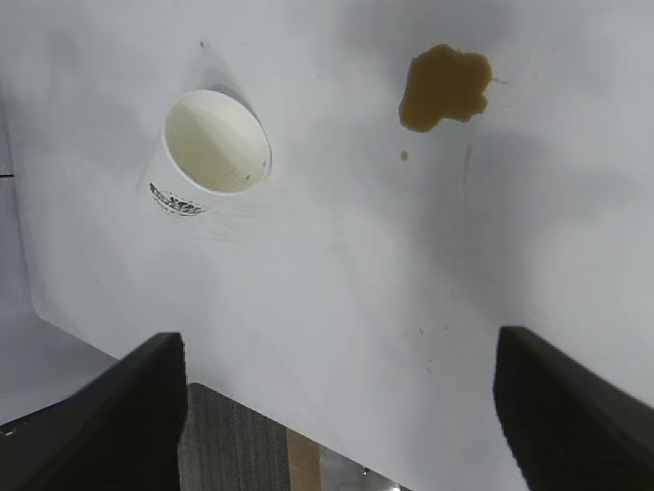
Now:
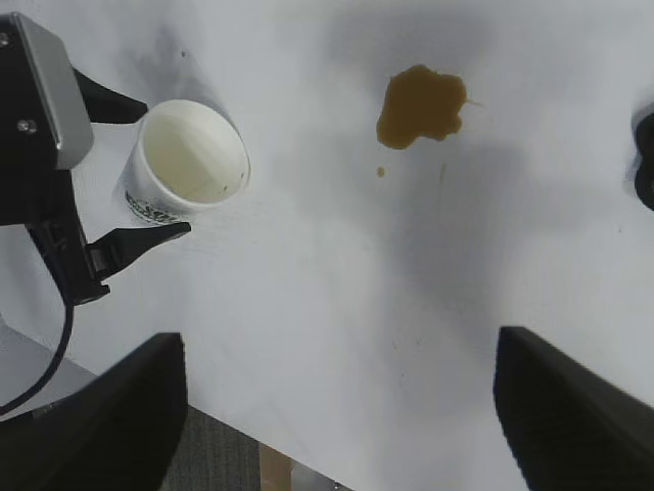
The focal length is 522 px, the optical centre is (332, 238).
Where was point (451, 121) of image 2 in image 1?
[475, 101]
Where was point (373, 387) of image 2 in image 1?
[400, 373]
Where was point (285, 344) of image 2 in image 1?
[311, 331]
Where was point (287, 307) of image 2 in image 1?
[312, 295]
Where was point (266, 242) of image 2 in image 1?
[289, 231]
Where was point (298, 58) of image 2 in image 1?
[317, 43]
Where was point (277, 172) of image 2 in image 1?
[298, 160]
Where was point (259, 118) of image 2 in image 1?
[279, 105]
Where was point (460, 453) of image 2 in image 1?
[490, 439]
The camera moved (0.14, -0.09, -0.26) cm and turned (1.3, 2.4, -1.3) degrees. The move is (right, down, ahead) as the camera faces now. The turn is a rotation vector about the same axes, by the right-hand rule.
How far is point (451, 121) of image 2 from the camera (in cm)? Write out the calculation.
Match in image 1: (475, 101)
Lens distortion: small
With the camera's turn undone = (475, 101) rotated by (-1.3, -2.4, 1.3) degrees = (454, 118)
Disparity in x = 454 - 451 = 3 px, too small to triangulate
Depth by eye ≈ 31.0 cm
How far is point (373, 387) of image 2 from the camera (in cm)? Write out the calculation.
Match in image 1: (400, 373)
Lens distortion: small
With the camera's turn undone = (400, 373) rotated by (-1.3, -2.4, 1.3) degrees = (375, 386)
Disparity in x = 375 - 373 = 2 px, too small to triangulate
Depth by eye ≈ 36.8 cm
